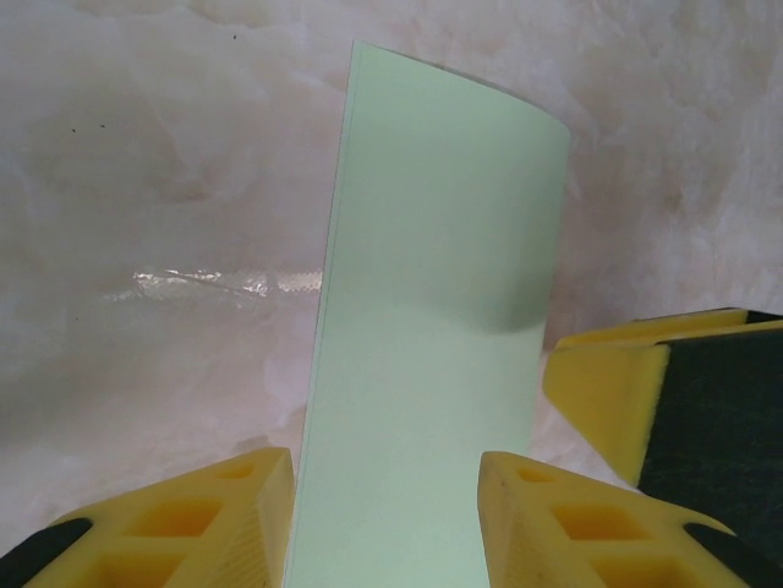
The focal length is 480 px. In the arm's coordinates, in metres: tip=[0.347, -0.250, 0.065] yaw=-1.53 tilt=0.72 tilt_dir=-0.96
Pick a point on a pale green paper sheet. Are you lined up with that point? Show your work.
Pale green paper sheet: pixel (453, 172)
Spot straight below the gripper: (279, 406)
Offset right in the image ~ 0.062 m
Offset up in the image ~ 0.071 m
Image right, in the arm's axes = (cos(yaw), sin(yaw)) = (cos(-1.53), sin(-1.53)) = (0.041, -0.999)
Image up, in the arm's axes = (-sin(yaw), cos(yaw)) = (0.999, 0.041)
Move = offset right * image right + offset up * image up = 0.062 * (0.041, -0.999) + 0.071 * (0.999, 0.041) = (0.073, -0.059) m
Target = tip + move = (0.347, -0.250) + (0.073, -0.059) = (0.420, -0.309) m
Distance to move = sqrt(0.073**2 + (-0.059)**2) = 0.094 m
Lined up (within 0.02 m)? 0.094 >= 0.02, so no
